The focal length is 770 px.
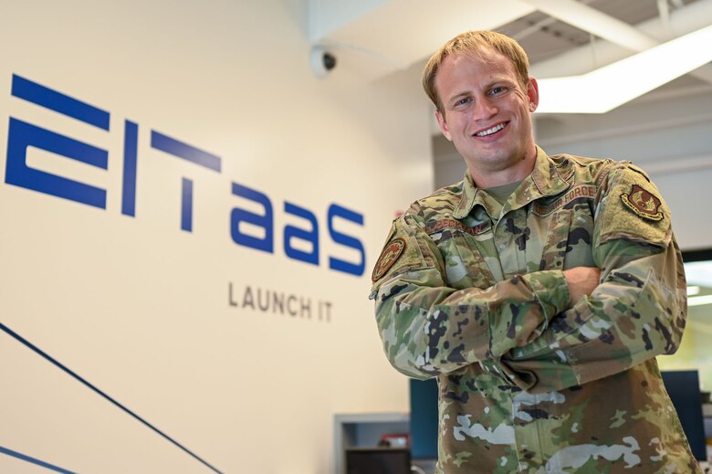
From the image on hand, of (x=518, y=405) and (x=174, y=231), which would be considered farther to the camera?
(x=174, y=231)

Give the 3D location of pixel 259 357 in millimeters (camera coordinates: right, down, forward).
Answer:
(-519, 649, 4156)

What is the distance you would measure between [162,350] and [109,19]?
60.7 inches

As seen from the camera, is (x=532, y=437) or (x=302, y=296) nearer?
(x=532, y=437)

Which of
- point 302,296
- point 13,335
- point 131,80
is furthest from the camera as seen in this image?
point 302,296

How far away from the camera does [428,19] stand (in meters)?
4.71

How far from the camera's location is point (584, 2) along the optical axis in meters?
5.43

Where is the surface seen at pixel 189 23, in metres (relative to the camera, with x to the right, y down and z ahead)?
(-0.87, -1.12, 4.05)

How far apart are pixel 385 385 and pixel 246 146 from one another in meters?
2.00

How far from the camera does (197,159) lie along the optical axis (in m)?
3.92

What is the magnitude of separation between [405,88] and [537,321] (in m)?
4.97

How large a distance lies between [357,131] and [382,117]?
0.40m

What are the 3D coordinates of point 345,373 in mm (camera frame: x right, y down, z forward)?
(-66, 855, 4848)

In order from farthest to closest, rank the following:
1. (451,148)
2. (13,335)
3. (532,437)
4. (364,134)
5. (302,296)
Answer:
(451,148), (364,134), (302,296), (13,335), (532,437)

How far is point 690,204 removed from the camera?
6316 mm

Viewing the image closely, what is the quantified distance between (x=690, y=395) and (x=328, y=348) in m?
2.22

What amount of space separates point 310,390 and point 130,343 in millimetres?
1404

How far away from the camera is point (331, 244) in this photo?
16.0ft

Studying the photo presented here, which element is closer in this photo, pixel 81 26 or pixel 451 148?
pixel 81 26

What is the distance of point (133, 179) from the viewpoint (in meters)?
3.52

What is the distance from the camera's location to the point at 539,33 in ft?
19.8

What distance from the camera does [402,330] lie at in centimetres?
140

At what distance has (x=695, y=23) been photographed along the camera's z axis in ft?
15.6
